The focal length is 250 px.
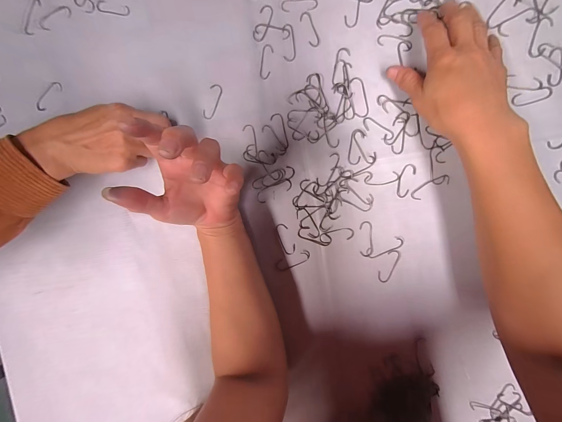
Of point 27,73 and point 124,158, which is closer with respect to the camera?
point 124,158

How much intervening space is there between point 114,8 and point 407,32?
35.9 cm

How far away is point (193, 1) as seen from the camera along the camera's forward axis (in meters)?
0.309

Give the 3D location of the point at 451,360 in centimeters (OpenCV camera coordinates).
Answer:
(21.4, 18.7, 31.9)

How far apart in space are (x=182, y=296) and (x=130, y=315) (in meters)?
0.079

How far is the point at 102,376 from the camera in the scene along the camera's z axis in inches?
14.40

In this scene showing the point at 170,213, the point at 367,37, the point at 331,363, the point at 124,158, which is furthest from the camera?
the point at 331,363

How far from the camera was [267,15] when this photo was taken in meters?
0.305

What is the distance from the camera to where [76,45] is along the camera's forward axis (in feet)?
1.069

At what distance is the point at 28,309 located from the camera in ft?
1.190

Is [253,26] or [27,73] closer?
[253,26]

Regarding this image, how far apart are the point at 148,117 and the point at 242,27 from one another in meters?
0.157

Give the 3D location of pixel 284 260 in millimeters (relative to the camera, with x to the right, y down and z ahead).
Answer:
(5, 64, 328)

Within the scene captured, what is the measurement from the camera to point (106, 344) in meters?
0.360

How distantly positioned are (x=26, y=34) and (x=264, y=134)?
335 millimetres

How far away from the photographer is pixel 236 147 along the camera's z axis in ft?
1.047

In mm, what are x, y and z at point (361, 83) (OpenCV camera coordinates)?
(96, -152, 304)

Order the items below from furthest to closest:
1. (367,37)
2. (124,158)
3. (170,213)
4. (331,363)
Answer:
(331,363) → (367,37) → (124,158) → (170,213)

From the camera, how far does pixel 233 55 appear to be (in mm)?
312

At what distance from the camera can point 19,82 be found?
1.114ft

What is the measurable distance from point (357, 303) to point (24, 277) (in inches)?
17.93

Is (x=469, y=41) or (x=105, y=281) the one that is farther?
(x=105, y=281)

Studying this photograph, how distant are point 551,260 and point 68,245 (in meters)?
0.531
